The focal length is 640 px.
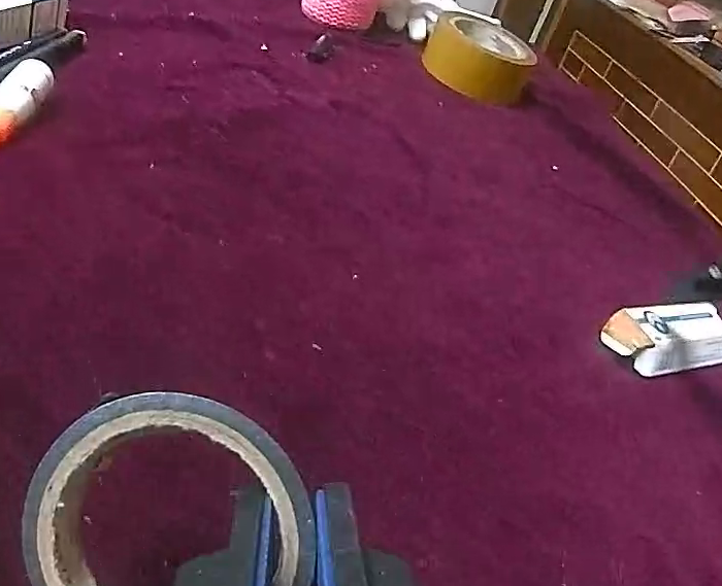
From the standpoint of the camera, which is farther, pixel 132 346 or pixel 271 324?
pixel 271 324

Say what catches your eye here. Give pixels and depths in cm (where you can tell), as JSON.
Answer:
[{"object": "white-and-orange tube", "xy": [17, 103], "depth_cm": 30.6}, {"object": "small blue-and-white box", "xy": [17, 15], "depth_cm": 38.5}, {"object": "black tape roll", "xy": [89, 469]}, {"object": "carton", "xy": [674, 339], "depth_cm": 34.0}, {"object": "maroon tablecloth", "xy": [297, 222], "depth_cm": 33.2}, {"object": "yellow-brown tape roll", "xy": [476, 57], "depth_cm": 56.8}]

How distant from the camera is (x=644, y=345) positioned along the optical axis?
1.077ft

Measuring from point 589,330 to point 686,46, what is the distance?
1.121 m

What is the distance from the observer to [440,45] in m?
0.588

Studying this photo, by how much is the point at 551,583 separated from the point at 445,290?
162mm

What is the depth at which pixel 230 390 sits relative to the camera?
0.234 m

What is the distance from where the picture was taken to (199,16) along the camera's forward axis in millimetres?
531

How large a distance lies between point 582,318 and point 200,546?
25.8cm

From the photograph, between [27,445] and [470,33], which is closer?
[27,445]

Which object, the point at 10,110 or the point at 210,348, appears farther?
the point at 10,110

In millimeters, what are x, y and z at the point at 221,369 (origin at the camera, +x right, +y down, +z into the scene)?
(-54, 29, 240)

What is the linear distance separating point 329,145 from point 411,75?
0.209 meters

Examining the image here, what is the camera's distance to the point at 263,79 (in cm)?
46.2

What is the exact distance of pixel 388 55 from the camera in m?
0.603

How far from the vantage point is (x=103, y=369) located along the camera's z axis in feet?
0.723

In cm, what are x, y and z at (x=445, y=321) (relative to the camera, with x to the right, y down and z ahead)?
(4.1, 1.4, 31.0)

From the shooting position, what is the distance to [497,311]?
1.090ft
